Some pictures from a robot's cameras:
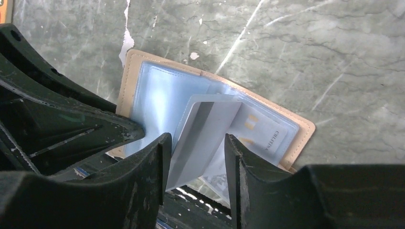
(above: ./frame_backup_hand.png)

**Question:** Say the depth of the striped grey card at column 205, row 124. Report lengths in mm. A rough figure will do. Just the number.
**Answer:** 149

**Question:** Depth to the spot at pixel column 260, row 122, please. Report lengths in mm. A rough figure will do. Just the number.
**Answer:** 170

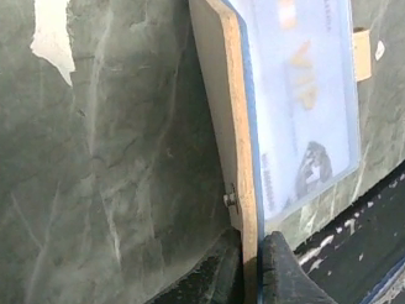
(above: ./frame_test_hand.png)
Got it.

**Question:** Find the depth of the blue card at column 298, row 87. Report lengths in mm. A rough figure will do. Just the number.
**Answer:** 204

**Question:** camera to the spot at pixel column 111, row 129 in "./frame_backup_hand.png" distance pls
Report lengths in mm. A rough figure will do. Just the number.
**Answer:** 167

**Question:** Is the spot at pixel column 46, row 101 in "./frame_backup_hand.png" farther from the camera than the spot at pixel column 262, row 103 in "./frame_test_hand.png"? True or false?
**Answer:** False.

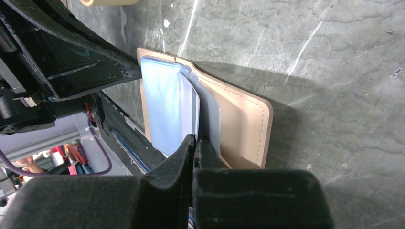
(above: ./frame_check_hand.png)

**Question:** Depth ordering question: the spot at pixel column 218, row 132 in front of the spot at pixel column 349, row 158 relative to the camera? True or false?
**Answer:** False.

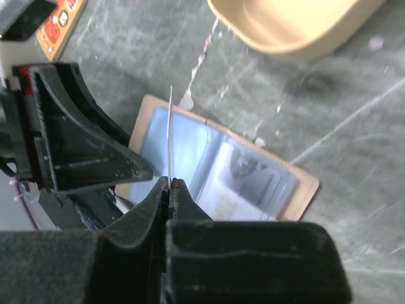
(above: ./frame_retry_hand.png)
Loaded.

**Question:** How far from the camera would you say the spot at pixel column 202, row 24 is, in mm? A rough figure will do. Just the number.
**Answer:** 240

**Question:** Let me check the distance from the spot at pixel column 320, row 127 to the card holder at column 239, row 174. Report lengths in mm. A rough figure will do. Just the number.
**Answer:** 66

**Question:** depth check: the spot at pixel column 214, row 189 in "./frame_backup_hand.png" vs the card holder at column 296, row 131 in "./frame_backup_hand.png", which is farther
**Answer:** spot at pixel column 214, row 189 in "./frame_backup_hand.png"

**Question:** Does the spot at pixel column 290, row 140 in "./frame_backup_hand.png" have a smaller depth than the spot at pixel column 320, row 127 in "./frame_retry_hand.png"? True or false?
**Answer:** True.

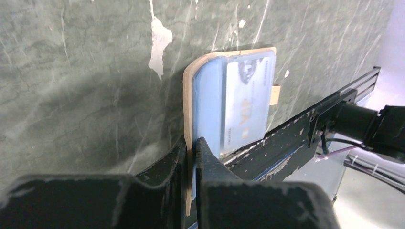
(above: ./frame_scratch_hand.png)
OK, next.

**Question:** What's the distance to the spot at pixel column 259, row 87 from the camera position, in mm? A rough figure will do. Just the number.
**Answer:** 204

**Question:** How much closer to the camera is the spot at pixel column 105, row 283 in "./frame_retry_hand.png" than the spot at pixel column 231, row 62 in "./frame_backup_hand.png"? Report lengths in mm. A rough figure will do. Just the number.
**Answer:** 135

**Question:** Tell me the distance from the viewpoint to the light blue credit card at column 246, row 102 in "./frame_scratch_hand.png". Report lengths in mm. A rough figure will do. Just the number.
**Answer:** 201

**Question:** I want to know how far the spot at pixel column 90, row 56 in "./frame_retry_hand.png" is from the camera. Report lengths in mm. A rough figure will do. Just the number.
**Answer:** 334

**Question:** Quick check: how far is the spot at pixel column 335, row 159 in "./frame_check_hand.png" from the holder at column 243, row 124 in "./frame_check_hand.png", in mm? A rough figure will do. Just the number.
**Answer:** 51

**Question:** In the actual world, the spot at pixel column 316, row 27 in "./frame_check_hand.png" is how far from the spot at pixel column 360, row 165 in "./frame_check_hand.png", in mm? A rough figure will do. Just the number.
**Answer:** 63

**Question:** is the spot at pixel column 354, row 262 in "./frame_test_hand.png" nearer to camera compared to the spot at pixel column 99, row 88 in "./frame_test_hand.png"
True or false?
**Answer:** False.

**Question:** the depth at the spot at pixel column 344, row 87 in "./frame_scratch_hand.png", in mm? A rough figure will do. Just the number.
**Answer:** 422

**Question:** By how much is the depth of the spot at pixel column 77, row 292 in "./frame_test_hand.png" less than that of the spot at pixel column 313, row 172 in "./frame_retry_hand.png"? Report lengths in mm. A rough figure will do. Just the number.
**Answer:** 34

